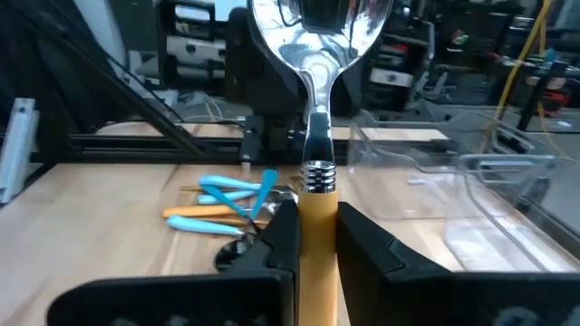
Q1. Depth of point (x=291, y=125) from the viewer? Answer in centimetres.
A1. Approx. 50.7 cm.

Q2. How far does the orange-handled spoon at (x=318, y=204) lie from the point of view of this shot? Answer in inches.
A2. Approx. 3.8 in.

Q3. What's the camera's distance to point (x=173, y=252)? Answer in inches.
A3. Approx. 12.9 in.

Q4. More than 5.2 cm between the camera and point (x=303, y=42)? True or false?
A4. True.

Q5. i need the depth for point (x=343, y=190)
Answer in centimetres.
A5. Approx. 45.7 cm.

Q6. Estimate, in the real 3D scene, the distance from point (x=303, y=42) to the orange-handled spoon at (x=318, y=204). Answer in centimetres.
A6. Approx. 6.8 cm.

